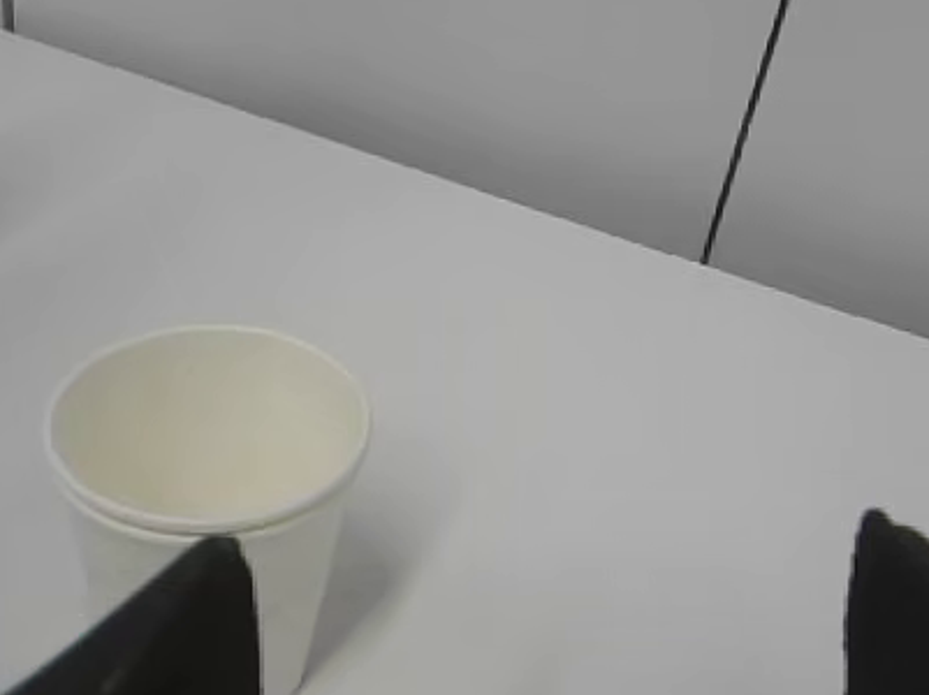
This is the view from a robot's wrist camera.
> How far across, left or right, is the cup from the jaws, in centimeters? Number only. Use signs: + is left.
8.9
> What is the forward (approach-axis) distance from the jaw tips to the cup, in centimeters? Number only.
16.4
